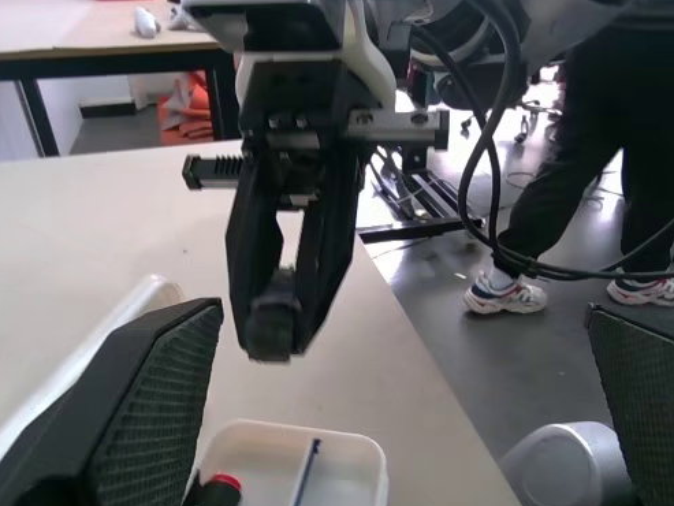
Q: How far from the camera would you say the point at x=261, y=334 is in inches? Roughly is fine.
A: 7 inches
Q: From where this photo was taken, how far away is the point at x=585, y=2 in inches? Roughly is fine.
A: 12 inches
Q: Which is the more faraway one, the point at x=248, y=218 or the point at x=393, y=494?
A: the point at x=393, y=494
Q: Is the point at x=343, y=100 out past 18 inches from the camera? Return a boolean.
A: false
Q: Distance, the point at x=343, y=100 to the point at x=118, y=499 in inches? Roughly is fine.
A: 6 inches
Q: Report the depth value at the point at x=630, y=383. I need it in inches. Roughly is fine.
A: 3 inches
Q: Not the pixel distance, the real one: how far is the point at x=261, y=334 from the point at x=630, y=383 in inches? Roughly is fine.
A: 5 inches
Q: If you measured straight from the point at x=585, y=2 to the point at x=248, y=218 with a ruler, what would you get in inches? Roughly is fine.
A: 9 inches
